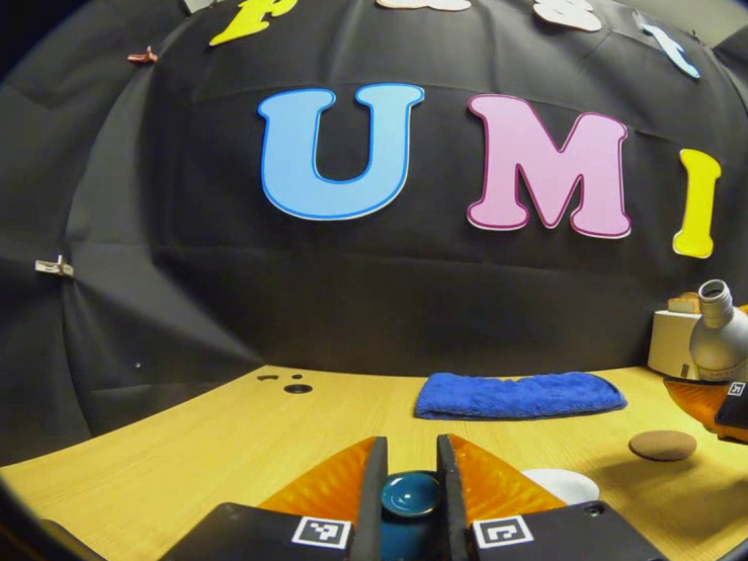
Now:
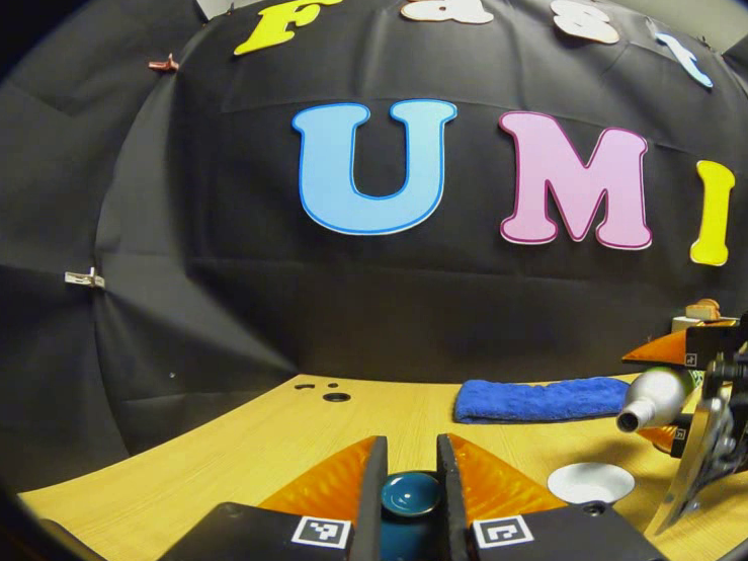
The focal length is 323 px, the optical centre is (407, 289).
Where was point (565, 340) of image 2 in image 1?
[538, 332]
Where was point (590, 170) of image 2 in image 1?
[565, 155]
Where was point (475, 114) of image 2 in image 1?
[444, 98]
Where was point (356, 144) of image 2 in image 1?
[320, 128]
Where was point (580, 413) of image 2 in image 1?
[550, 411]
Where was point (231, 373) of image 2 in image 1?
[196, 363]
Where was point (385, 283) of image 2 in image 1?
[346, 270]
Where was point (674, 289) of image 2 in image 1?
[655, 280]
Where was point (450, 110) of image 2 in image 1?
[418, 94]
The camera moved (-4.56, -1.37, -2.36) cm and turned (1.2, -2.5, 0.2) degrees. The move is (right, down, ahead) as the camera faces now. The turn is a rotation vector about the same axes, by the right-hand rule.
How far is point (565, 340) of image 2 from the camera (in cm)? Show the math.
Match in image 1: (538, 332)
Lens distortion: too large to triangulate
Depth by eye ≈ 64.7 cm
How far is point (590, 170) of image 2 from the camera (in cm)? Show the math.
Match in image 1: (565, 155)
Lens distortion: too large to triangulate
Depth by eye ≈ 56.8 cm
